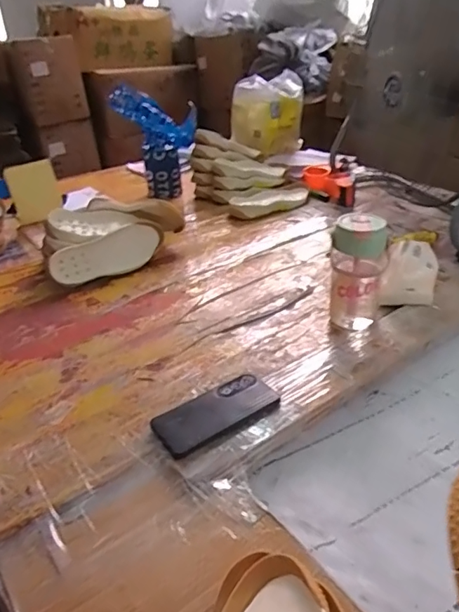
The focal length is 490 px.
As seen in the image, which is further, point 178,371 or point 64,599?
point 178,371

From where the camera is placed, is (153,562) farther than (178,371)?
No

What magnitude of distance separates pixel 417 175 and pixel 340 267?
1027 mm

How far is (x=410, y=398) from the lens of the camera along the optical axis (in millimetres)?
753

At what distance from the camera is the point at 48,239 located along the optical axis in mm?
1019

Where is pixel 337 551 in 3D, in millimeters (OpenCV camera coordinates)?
(120, 270, 538)

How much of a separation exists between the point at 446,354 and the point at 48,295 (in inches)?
29.88

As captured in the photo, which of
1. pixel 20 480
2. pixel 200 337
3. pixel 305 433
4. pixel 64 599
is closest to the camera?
pixel 64 599

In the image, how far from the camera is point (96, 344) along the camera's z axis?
2.720 feet

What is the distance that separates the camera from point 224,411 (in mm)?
654

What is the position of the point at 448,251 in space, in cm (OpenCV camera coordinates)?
(48.1, -12.0, 107.4)

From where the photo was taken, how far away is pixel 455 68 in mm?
1079

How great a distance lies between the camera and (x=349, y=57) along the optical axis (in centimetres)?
258.1

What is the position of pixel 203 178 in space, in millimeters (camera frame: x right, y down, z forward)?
(-77, -375, 1434)

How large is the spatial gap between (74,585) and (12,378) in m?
0.370

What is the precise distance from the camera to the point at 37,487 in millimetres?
577

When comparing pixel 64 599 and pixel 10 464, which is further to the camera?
pixel 10 464

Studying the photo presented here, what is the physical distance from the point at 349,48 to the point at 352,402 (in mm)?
2432

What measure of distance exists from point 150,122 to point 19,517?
114.9 centimetres

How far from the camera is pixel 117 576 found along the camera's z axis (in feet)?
1.616

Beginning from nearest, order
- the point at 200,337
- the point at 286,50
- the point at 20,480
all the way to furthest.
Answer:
the point at 20,480, the point at 200,337, the point at 286,50

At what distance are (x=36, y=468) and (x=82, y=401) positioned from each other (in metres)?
0.127

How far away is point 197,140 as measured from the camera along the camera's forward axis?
4.678 feet
